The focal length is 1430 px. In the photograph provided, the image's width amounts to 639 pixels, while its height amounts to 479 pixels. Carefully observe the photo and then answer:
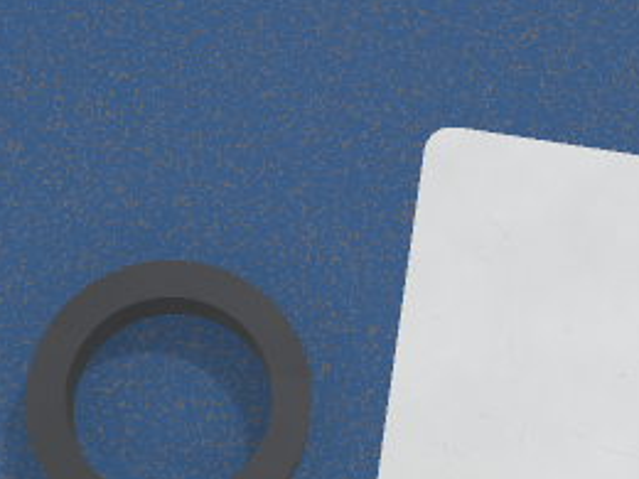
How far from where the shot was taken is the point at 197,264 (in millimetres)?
539

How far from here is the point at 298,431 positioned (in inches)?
20.49

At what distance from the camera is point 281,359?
52.9 centimetres

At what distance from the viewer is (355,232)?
22.47 inches

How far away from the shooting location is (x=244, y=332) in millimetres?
541

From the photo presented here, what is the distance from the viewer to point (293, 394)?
1.721 feet
